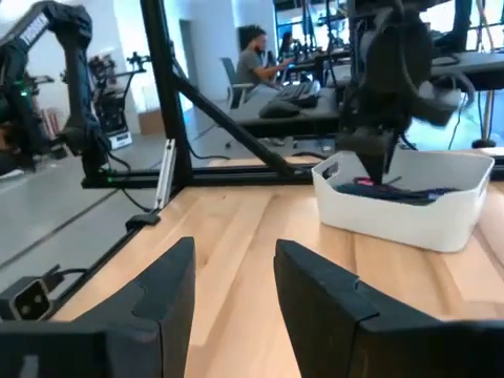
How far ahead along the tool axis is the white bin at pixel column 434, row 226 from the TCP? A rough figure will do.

Approximately 25 cm.

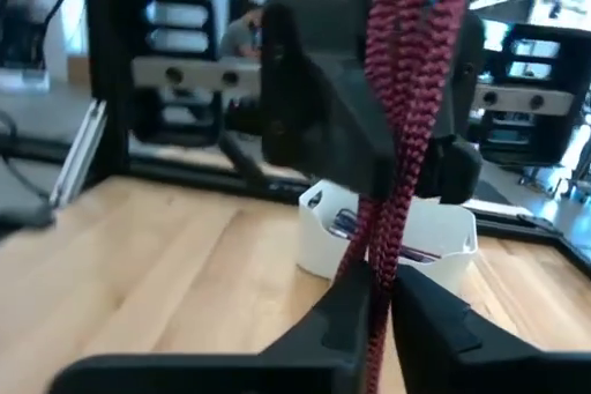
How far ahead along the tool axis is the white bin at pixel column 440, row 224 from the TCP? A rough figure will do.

Approximately 35 cm.

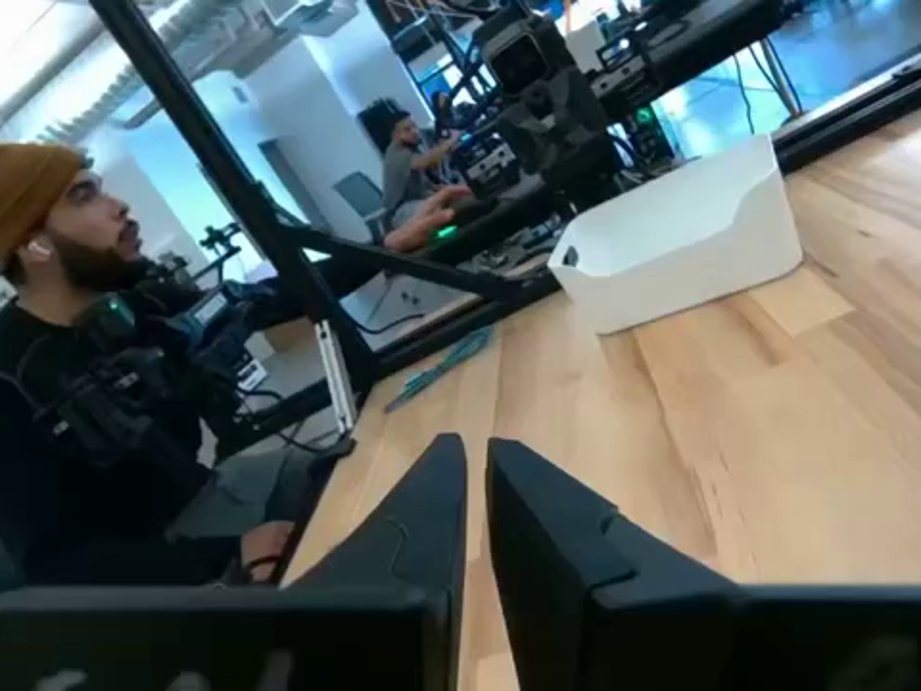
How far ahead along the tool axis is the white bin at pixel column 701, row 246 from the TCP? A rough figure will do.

Approximately 38 cm.

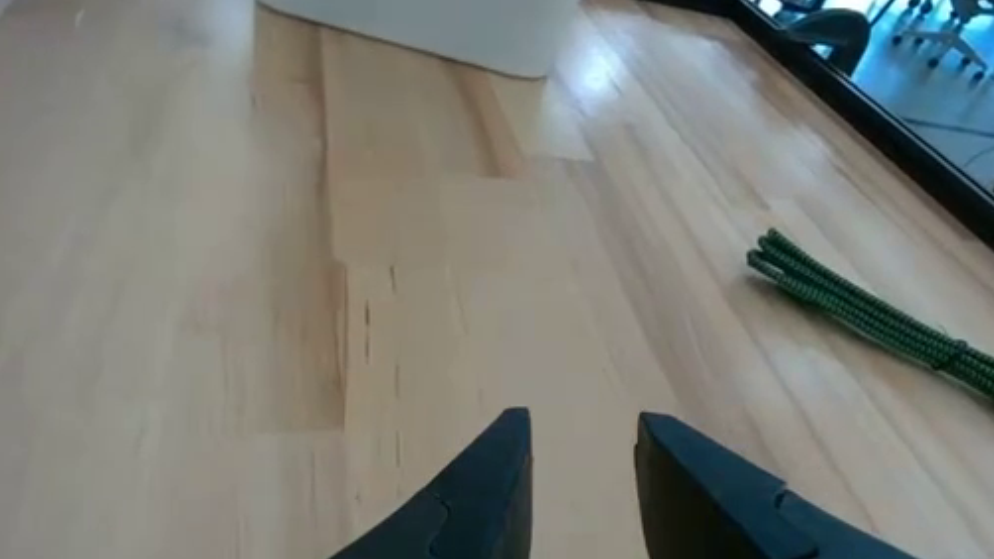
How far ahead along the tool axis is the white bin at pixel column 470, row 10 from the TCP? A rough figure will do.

Approximately 29 cm.

